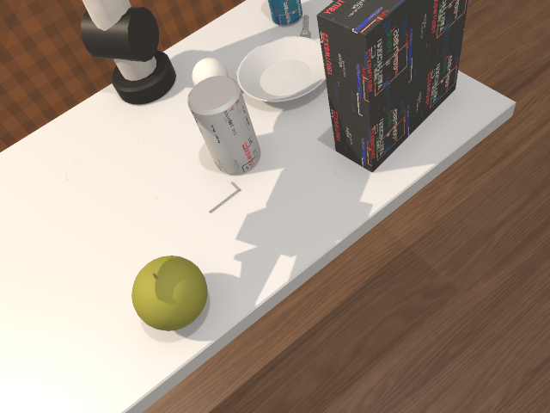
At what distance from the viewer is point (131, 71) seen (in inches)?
29.69

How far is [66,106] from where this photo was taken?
989 mm

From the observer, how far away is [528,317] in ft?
4.35

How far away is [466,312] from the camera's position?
53.82 inches

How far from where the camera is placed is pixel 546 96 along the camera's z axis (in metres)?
1.74

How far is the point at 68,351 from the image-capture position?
565 mm

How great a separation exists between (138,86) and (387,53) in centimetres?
41.9

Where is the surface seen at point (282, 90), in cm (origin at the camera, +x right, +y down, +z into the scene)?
(1.1, -17.4, 73.5)

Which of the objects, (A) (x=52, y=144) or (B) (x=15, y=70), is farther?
(B) (x=15, y=70)

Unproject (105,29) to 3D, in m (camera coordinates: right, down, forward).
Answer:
(-0.242, -0.252, 0.695)

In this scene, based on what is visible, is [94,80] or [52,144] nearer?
[52,144]

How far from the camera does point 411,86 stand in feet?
1.88

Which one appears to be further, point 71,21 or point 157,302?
point 71,21

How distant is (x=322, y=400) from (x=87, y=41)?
3.440 feet

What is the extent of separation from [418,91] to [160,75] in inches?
15.69

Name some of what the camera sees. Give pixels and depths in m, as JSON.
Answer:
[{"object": "plate", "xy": [282, 69], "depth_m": 0.763}, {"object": "box", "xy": [387, 70], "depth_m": 0.514}, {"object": "can", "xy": [224, 124], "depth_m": 0.584}]

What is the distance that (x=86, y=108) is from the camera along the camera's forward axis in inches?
31.83

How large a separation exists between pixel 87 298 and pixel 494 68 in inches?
69.75
